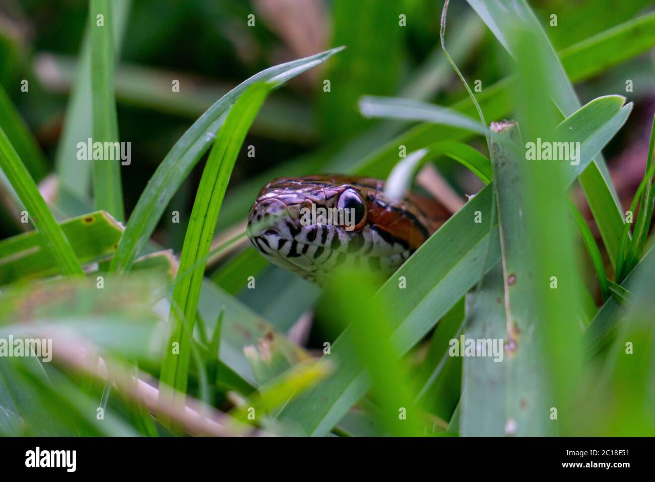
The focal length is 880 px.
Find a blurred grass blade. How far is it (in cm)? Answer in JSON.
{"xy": [438, 279], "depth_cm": 12.6}
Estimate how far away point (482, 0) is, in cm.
14.0
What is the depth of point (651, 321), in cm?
11.1
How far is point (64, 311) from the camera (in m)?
0.115
